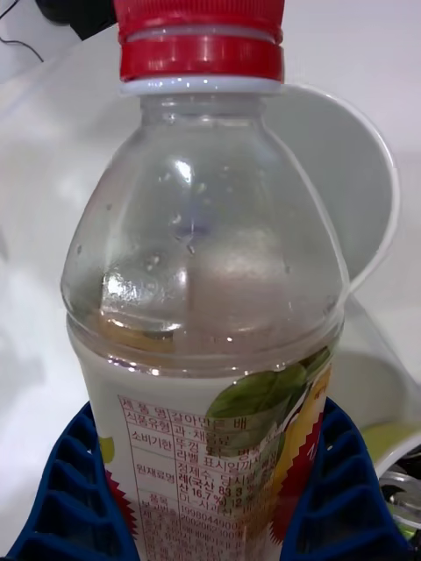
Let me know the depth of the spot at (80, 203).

21.8 inches

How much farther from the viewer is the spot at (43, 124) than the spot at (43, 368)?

5.8 inches

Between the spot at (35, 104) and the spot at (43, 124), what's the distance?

2.1 inches

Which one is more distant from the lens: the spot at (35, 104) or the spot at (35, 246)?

the spot at (35, 104)

